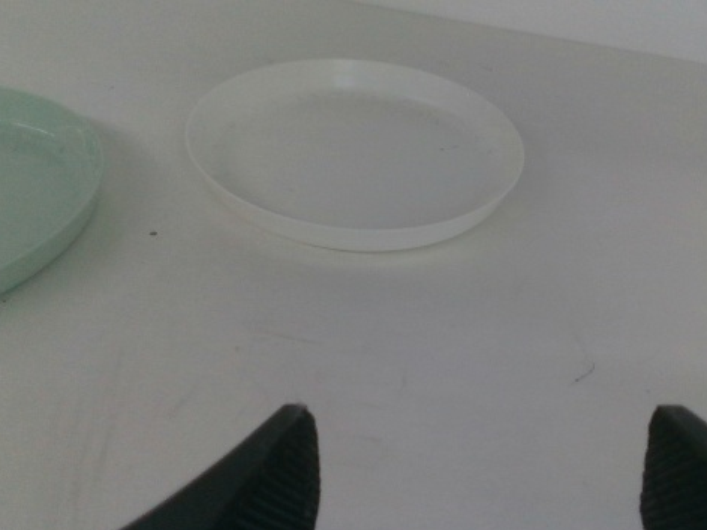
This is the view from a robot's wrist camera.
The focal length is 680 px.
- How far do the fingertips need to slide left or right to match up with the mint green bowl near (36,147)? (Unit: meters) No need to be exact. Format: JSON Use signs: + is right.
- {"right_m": -0.23}
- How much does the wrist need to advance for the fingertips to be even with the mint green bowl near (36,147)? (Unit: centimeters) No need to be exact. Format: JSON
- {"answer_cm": 26}
